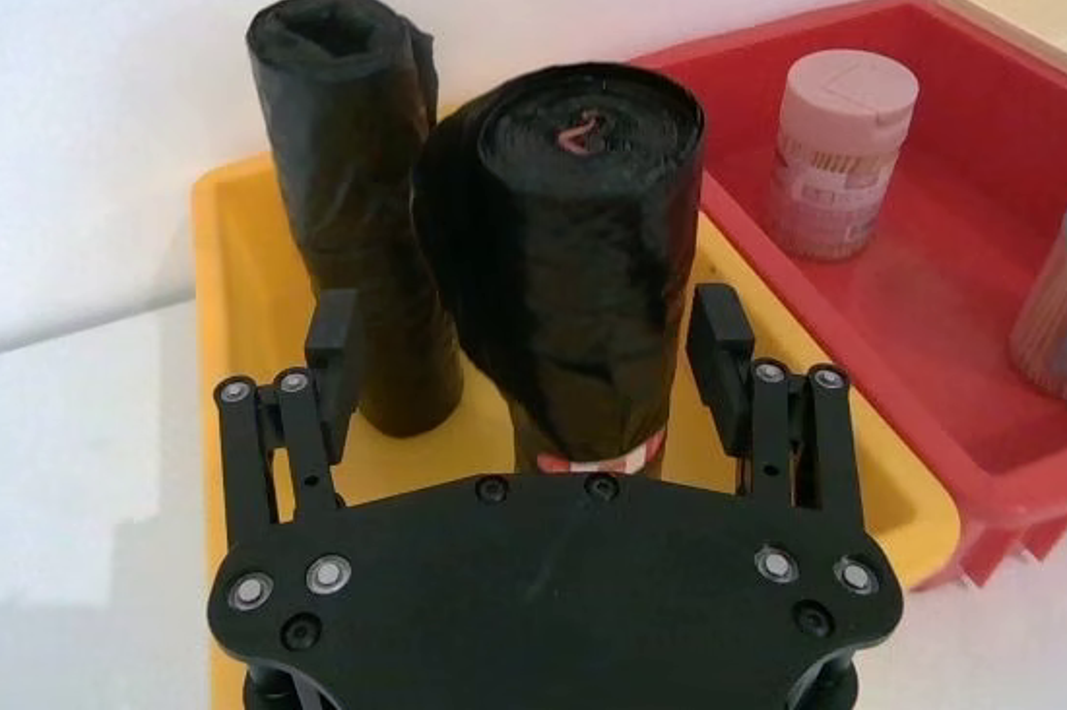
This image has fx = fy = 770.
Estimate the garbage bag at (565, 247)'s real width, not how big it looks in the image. 5.7 cm
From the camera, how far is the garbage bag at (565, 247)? 14.5 cm
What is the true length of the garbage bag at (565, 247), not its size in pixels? 8.6 cm
